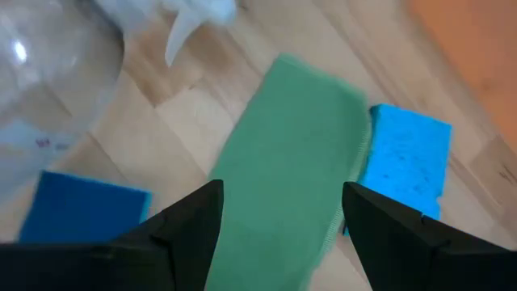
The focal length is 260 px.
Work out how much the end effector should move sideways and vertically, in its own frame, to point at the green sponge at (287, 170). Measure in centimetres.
Right by 1.1 cm / down by 3.0 cm.
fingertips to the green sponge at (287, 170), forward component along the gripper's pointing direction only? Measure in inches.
3.2 in.
